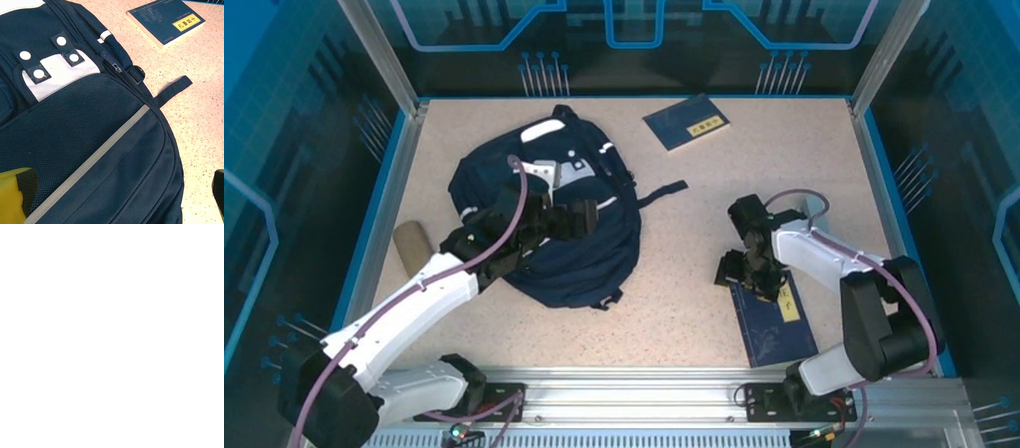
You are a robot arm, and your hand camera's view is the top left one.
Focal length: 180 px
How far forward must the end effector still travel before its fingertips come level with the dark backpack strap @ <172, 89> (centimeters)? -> 28.5
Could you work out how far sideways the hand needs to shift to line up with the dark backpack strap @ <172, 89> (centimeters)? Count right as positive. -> 9.8
